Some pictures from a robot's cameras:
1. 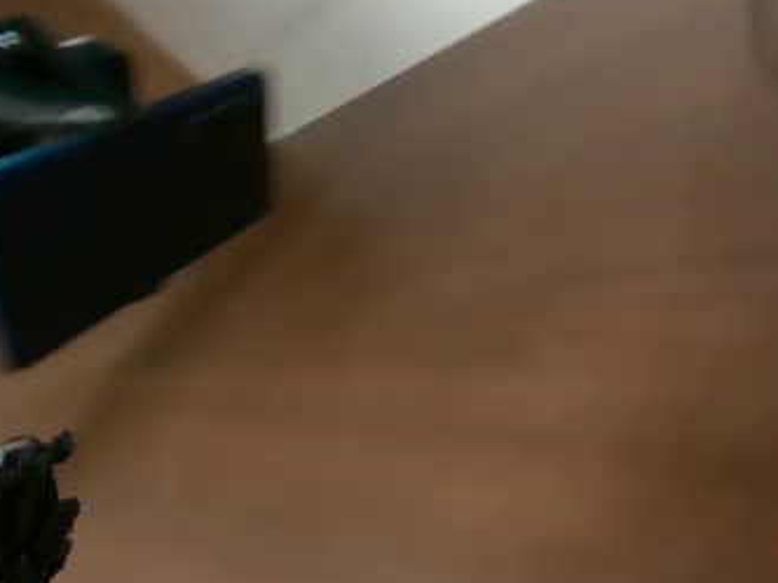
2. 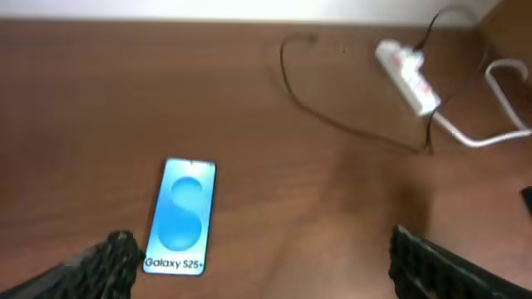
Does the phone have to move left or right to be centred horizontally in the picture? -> Right
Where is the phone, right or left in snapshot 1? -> Left
